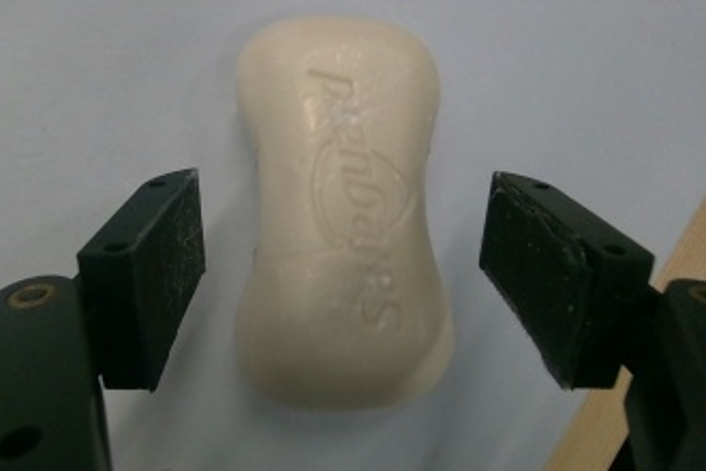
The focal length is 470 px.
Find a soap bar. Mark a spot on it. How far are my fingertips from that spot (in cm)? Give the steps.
Where the fingertips would meet: pixel (335, 194), depth ≈ 10.8 cm
Soap bar: pixel (343, 326), depth ≈ 9.8 cm
Forward = object depth - fingertip depth = 9.8 - 10.8 = -1.0 cm
Right of the fingertips ≈ 0.1 cm
Down from the fingertips ≈ 2.8 cm
Distance = sqrt(forward^2 + right^2 + down^2) = sqrt((-1.0)^2 + 0.1^2 + 2.8^2) = 3.0 cm
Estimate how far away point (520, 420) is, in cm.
13.3
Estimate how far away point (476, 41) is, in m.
0.15
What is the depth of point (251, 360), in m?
0.10
